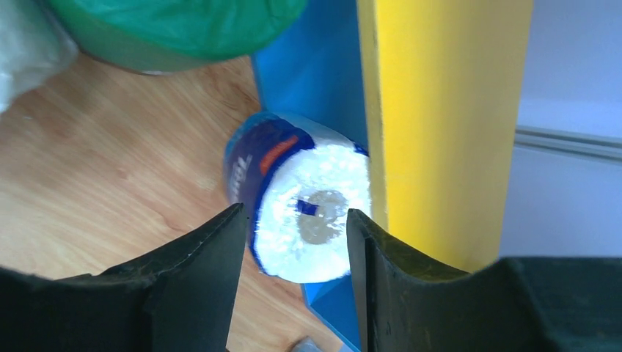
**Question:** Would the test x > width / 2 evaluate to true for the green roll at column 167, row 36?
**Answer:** no

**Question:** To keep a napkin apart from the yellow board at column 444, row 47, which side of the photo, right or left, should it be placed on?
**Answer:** left

